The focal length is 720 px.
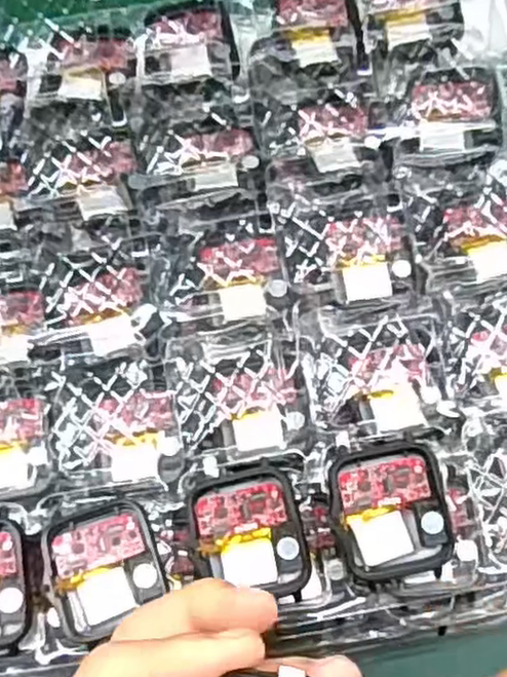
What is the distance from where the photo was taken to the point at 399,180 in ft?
0.950

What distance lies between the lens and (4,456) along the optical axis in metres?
0.265

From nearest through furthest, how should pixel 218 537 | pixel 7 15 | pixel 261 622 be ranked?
pixel 261 622 < pixel 218 537 < pixel 7 15

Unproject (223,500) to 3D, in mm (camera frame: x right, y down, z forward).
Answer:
(-10, 56, 241)

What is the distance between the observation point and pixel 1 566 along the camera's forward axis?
0.240 meters

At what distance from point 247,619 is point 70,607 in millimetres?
73

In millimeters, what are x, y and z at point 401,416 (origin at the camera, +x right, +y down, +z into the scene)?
(56, 30, 270)

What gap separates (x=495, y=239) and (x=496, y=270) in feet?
0.042

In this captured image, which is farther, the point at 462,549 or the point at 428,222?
the point at 428,222

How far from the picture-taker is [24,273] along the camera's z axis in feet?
0.937

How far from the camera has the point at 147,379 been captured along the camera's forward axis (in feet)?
0.877

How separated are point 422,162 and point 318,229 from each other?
0.159 ft

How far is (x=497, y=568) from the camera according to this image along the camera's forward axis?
242mm

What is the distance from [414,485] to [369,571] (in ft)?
0.108

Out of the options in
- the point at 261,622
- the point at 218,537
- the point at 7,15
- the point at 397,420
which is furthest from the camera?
the point at 7,15

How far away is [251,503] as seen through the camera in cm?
24.0

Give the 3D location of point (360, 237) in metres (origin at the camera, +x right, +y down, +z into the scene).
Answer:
(0.041, -0.038, 0.285)

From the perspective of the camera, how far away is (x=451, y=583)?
242mm

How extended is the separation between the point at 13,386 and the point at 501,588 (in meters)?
0.192

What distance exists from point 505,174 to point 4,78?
0.680 ft

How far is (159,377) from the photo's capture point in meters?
0.268

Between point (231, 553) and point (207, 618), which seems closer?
point (207, 618)

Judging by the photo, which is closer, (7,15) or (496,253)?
(496,253)
